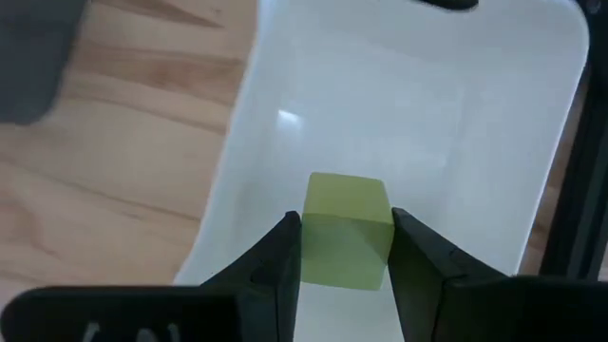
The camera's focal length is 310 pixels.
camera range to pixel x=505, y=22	16.7 centimeters.
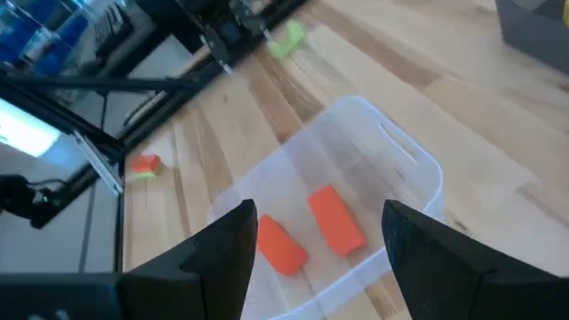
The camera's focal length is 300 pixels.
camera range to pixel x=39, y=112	56.9 centimeters.
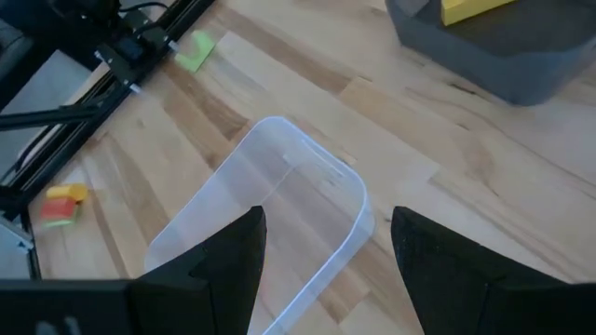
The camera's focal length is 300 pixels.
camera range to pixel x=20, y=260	51.2 centimeters.
